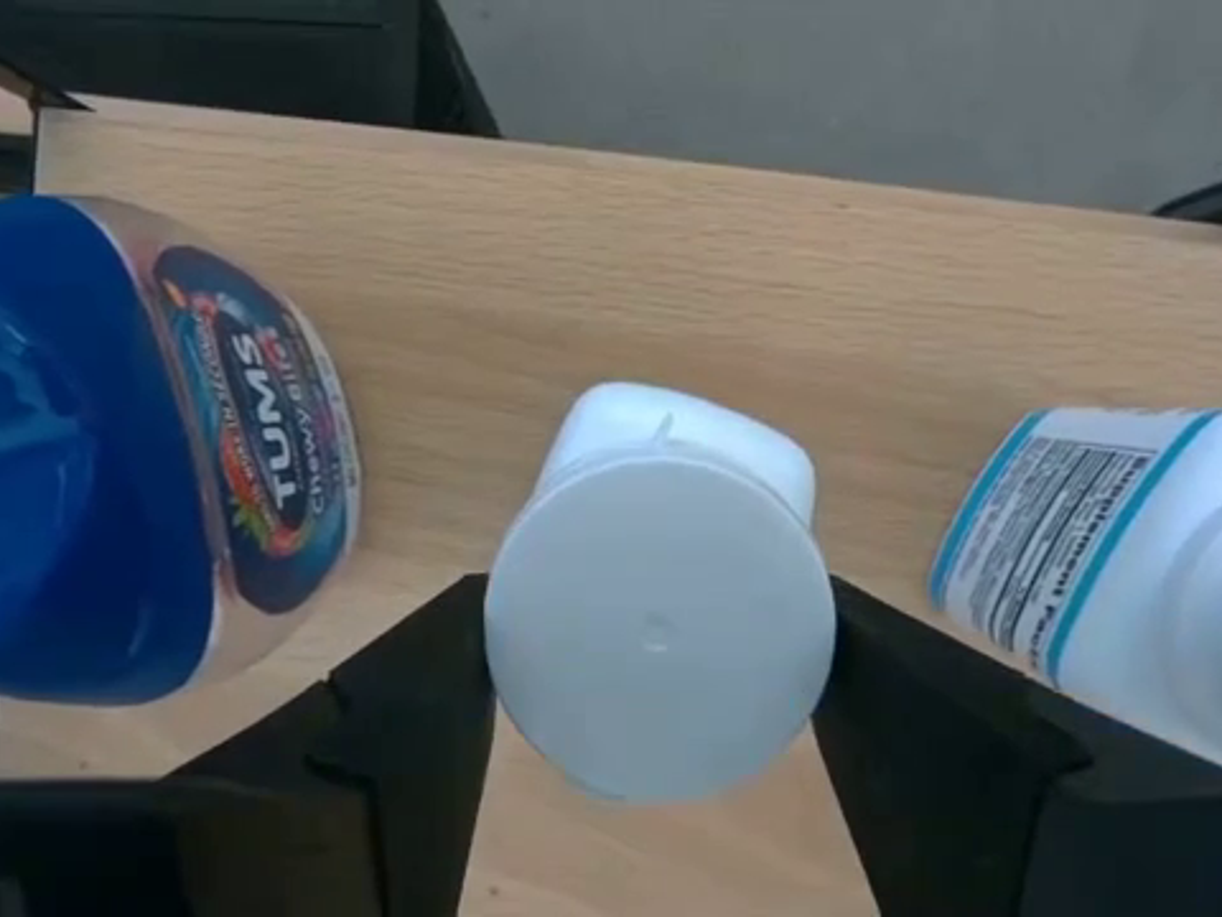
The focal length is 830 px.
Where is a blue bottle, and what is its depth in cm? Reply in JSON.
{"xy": [1, 459], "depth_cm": 9.2}
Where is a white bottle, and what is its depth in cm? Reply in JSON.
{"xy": [658, 625], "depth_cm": 9.0}
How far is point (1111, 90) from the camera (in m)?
0.990
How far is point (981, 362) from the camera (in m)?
0.173
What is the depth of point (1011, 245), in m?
0.172
